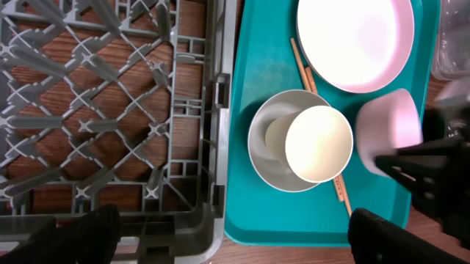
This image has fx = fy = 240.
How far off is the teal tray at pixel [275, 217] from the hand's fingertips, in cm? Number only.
25.1
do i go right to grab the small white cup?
yes
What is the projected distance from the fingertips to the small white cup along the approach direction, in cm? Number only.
13.9
